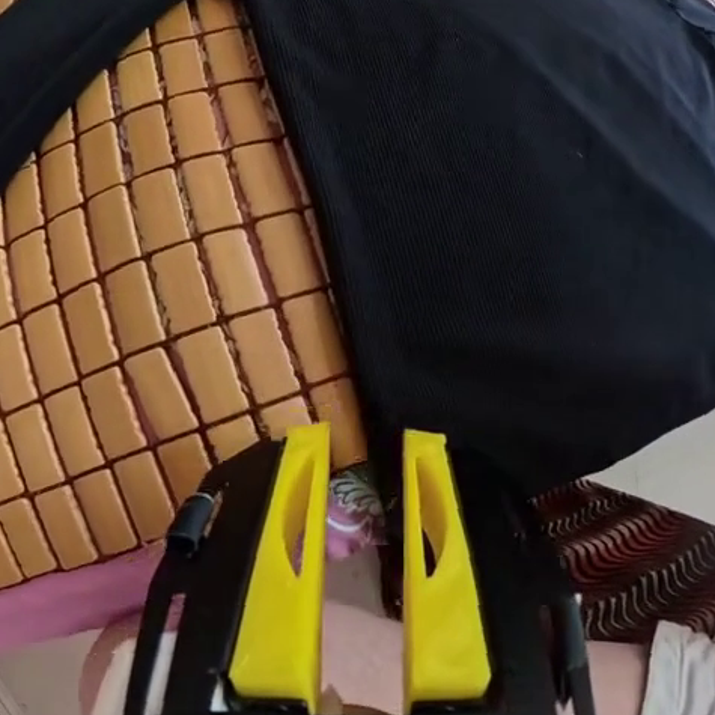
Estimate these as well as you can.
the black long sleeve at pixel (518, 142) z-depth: 21 cm.
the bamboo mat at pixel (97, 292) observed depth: 17 cm.
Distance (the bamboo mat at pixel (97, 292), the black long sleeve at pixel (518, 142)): 23 cm.
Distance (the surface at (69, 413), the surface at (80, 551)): 7 cm.
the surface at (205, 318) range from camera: 18 cm.
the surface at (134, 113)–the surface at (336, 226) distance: 12 cm.
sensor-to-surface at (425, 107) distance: 20 cm.
